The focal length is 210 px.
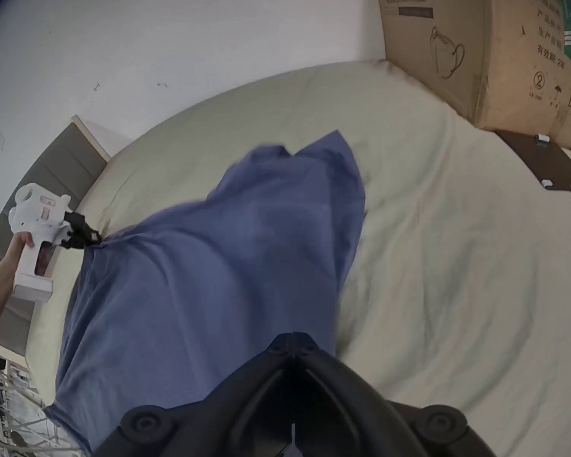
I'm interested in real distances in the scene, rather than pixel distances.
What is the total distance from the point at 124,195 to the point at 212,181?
1.075ft

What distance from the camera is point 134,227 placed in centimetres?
33.6

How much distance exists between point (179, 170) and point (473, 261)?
507 mm

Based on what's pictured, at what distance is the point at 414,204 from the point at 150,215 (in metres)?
0.415

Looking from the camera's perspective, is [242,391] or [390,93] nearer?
[242,391]

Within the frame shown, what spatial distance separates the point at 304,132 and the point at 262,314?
30.4 centimetres

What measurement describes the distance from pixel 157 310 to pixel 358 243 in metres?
0.239

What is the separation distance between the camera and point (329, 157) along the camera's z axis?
27.1 centimetres

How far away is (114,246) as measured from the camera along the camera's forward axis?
0.322 meters

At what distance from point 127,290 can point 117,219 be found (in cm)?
25.1

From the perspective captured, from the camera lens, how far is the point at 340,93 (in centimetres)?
43.0

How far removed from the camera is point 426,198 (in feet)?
0.676

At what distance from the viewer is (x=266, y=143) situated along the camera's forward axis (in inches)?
14.21

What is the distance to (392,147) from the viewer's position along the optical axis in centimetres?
27.1

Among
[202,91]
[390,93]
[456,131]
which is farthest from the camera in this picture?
[202,91]

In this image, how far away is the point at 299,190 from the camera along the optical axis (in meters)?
0.239

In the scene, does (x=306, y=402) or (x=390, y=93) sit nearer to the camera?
(x=306, y=402)

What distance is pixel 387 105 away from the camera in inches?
13.86

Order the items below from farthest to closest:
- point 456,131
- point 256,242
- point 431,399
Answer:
1. point 456,131
2. point 256,242
3. point 431,399

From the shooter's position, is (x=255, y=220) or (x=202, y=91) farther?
(x=202, y=91)

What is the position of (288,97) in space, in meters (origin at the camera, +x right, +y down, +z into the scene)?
(0.007, -0.337, 0.488)

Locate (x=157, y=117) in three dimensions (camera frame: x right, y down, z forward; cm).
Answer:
(-62.4, -55.5, 84.6)

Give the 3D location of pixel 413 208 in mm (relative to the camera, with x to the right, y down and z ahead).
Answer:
(138, -24, 204)
